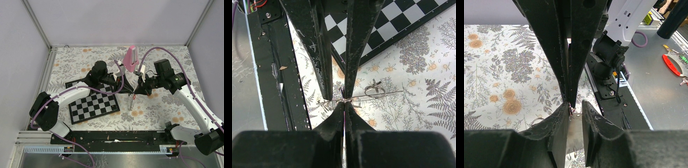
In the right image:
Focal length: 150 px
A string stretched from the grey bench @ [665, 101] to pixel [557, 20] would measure 51cm.
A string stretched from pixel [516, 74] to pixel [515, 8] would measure 30cm.
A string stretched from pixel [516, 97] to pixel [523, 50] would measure 19cm.
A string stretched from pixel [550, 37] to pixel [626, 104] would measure 40cm.
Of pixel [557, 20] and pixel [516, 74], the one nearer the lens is pixel [557, 20].
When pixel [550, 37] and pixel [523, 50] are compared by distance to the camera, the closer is pixel [550, 37].
